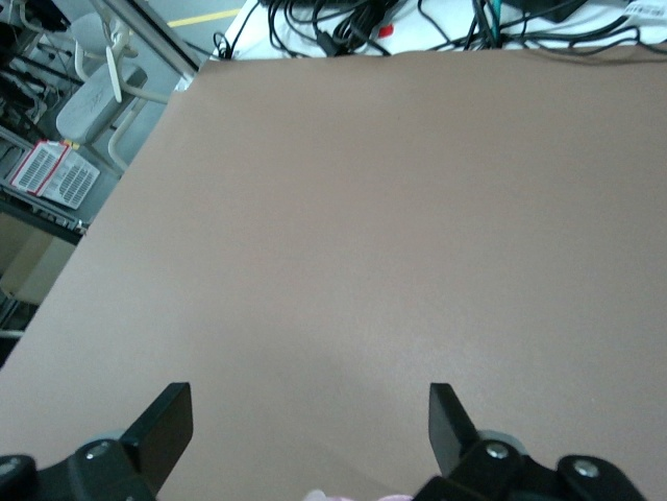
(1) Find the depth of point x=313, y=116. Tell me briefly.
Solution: 506 millimeters.
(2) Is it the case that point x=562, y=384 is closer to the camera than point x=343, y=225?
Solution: Yep.
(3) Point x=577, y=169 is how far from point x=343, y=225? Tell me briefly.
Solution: Straight line: 209 millimeters.
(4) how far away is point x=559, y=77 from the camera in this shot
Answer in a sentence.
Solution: The camera is 361 millimeters from point x=559, y=77.
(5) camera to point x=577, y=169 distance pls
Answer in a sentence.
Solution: I'd estimate 318 millimeters.
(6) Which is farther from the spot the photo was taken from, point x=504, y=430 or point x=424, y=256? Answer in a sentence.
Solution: That would be point x=424, y=256.
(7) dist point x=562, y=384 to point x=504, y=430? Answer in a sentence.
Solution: The distance is about 48 millimeters.
